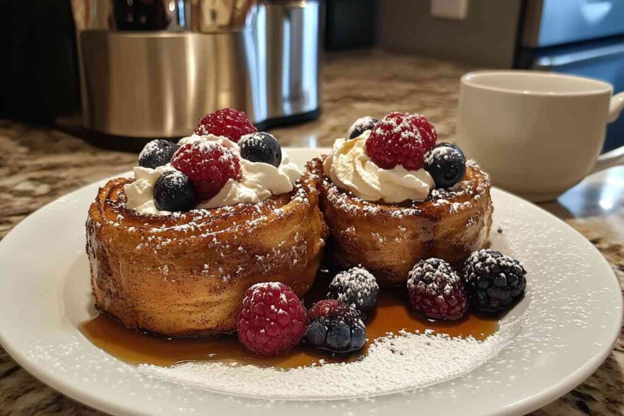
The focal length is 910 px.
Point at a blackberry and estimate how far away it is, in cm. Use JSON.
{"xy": [437, 290], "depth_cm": 31.2}
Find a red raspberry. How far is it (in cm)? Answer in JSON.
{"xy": [270, 319], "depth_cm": 28.6}
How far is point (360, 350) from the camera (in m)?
0.293
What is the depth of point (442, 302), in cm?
31.0
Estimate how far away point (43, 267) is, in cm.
31.6
